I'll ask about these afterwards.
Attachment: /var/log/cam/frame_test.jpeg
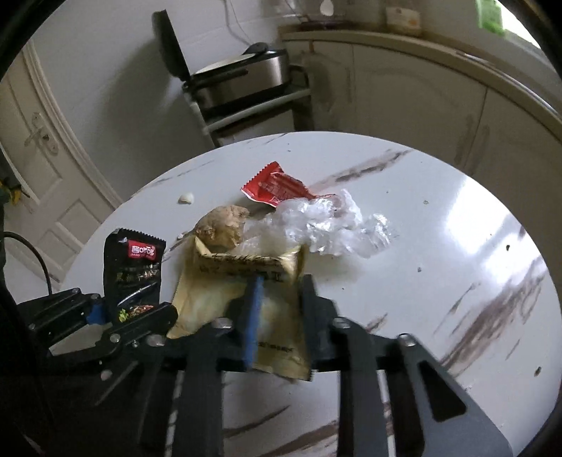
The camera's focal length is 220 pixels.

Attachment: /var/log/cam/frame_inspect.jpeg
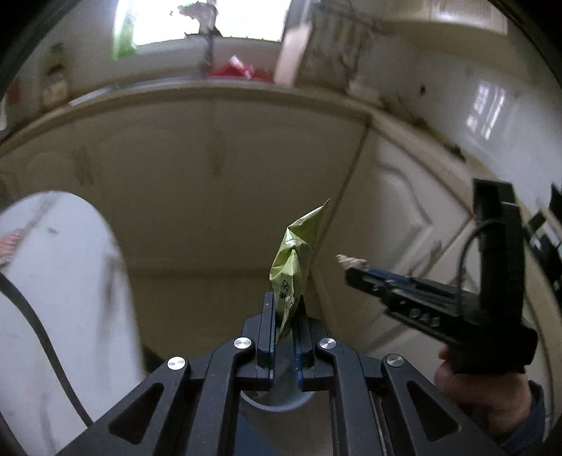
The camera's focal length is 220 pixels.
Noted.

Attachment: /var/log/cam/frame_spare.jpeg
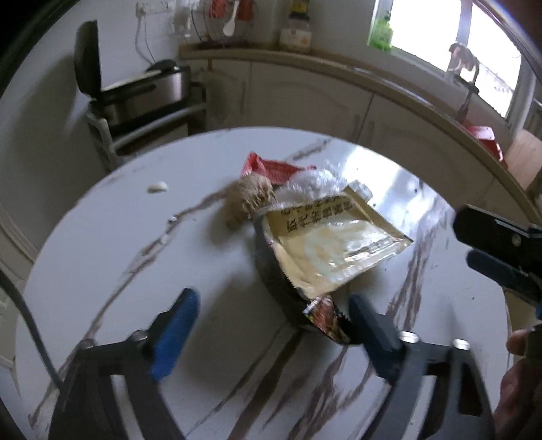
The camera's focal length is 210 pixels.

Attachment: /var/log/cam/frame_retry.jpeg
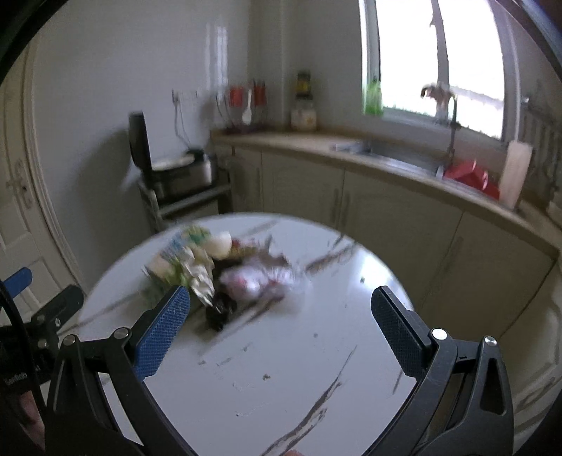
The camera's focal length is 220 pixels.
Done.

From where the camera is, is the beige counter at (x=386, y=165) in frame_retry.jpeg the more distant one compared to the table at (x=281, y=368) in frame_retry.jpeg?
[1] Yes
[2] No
1
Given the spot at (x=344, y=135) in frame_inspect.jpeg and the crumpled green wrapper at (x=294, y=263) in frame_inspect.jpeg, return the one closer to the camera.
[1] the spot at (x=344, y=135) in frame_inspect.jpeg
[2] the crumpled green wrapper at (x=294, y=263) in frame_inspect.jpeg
2
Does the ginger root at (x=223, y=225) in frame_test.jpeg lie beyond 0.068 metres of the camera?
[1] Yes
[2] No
1
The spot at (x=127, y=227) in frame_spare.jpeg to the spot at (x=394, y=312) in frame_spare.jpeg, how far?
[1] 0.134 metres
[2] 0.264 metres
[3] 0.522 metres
2
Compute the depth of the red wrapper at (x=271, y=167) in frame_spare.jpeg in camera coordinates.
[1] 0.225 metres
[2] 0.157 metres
1
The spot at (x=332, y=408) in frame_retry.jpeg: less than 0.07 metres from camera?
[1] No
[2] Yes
1
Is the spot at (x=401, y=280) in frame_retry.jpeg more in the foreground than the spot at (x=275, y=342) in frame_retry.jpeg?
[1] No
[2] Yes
1
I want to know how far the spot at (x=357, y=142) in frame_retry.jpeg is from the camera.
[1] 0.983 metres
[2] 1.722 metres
1
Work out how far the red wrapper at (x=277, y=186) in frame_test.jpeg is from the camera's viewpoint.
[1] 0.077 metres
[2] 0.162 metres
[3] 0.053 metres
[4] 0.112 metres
2
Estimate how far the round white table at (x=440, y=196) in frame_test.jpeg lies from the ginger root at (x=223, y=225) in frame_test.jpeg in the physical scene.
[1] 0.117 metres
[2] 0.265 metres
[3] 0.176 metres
3
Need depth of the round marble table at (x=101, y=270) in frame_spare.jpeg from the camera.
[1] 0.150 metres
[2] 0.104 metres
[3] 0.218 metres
1
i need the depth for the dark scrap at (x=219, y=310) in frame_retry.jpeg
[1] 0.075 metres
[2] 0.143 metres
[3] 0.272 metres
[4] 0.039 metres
3
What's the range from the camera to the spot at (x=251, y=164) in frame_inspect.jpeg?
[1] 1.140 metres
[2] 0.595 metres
2
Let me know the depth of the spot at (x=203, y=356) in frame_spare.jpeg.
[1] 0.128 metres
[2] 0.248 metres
1
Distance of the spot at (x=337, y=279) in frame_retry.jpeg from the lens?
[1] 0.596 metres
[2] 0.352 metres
2
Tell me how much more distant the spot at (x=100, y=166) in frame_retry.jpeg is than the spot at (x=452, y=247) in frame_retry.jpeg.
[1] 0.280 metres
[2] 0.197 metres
1
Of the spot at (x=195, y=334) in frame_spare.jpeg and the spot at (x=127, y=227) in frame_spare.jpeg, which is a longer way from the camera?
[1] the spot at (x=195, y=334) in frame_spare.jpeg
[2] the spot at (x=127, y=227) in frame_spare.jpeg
2
